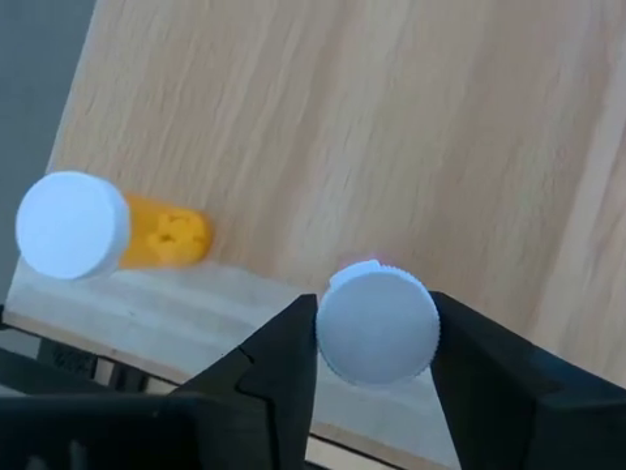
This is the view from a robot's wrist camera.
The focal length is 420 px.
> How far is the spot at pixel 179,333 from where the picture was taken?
Roughly 16.3 cm from the viewpoint.
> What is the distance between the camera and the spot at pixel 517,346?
7.2 cm from the camera.
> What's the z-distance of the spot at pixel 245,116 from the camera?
It's about 16.3 cm away.
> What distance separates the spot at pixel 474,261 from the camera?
14.6 cm from the camera.
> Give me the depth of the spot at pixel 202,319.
Its depth is about 16.2 cm.
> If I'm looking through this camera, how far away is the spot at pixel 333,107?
Maybe 15.7 cm.
